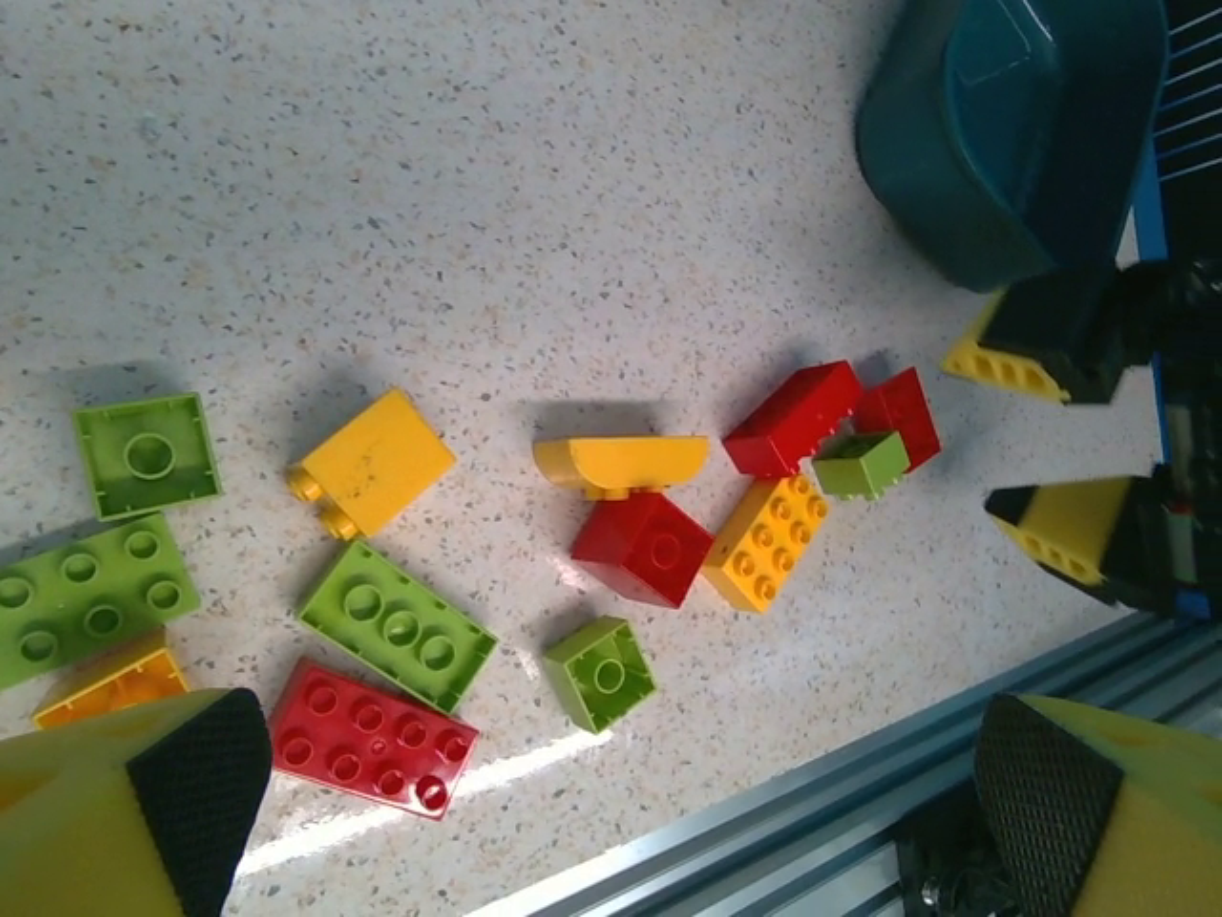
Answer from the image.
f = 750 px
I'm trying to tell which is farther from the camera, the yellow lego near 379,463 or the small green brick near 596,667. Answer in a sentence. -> From the camera's viewpoint, the farther of the yellow lego near 379,463 and the small green brick near 596,667 is the small green brick.
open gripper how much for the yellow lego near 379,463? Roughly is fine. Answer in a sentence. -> In reality, the yellow lego near 379,463 is 4 cm wide.
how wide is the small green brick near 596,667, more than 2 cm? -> yes
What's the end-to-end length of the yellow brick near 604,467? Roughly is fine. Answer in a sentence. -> Physically, the yellow brick near 604,467 is about 6 cm in length.
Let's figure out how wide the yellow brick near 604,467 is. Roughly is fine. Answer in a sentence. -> The width of the yellow brick near 604,467 is 2 cm.
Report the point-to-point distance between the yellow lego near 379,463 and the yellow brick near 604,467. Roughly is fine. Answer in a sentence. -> From the yellow lego near 379,463 to the yellow brick near 604,467 it is 8 cm.
